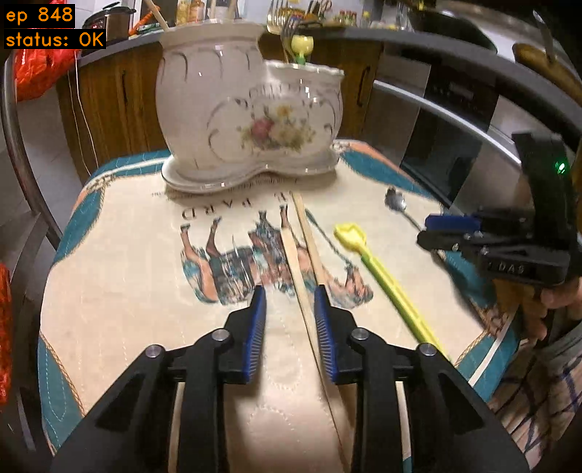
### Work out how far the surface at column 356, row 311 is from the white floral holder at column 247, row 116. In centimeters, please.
The segment joining the surface at column 356, row 311 and the white floral holder at column 247, row 116 has a length of 15.6 cm.

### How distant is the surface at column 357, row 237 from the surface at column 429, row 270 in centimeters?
The surface at column 357, row 237 lies at a distance from the surface at column 429, row 270 of about 7.0 cm.

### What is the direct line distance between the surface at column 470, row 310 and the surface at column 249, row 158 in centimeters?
The distance separating the surface at column 470, row 310 and the surface at column 249, row 158 is roughly 23.3 cm.

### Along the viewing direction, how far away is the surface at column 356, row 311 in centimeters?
From the viewpoint of this photo, the surface at column 356, row 311 is 13.1 cm away.

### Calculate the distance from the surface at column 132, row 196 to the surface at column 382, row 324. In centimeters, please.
The actual distance between the surface at column 132, row 196 and the surface at column 382, row 324 is close to 24.1 cm.

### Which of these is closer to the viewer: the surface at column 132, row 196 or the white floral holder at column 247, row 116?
Comparing how far the surface at column 132, row 196 and the white floral holder at column 247, row 116 are from the camera, the nearer is the white floral holder at column 247, row 116.

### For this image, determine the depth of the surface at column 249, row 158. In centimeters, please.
The camera depth at the surface at column 249, row 158 is 18.7 cm.

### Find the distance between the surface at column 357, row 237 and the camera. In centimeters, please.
The distance from the camera to the surface at column 357, row 237 is 17.6 cm.

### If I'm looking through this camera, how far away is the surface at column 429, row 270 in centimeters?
The surface at column 429, row 270 appears at a camera distance of 16.0 cm.

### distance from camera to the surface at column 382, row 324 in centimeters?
Measured from the camera, the surface at column 382, row 324 is 12.5 cm away.

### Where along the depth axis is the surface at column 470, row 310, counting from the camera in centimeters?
From the viewpoint of this photo, the surface at column 470, row 310 is 13.3 cm away.

